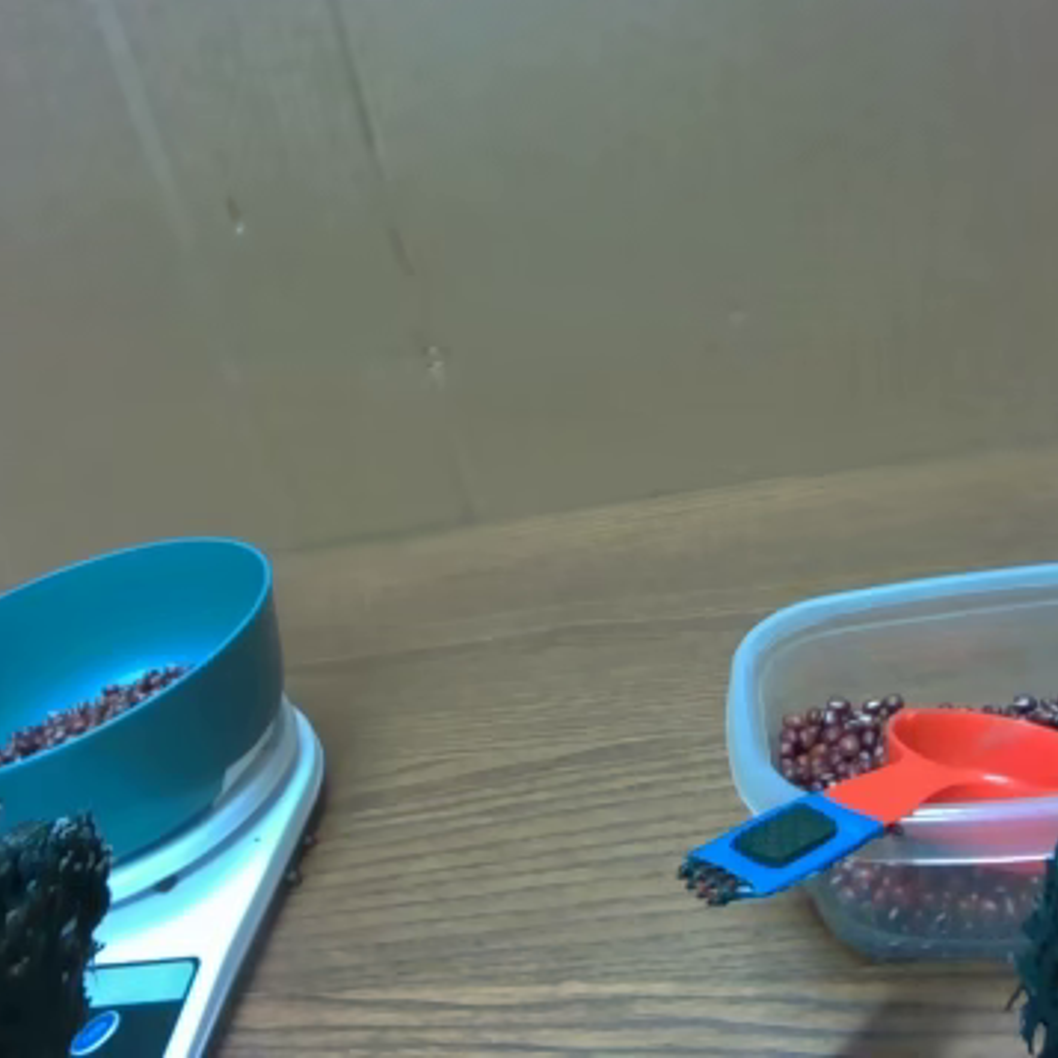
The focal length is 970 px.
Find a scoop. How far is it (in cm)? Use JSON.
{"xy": [1012, 748], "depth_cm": 30.4}
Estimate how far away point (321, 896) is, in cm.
36.7
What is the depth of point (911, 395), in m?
0.586
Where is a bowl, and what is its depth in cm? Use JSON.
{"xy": [161, 603], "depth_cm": 44.8}
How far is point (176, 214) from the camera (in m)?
0.592
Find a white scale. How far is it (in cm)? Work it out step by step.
Location: (194, 893)
Endpoints: (139, 856), (265, 922)
Apparent span = √((265 - 139)² + (922 - 856)²) = 142 px
Physical span ≈ 5.2 cm
Depth = focal length · physical span / apparent span = 970 · 5.2 / 142 = 35.5 cm
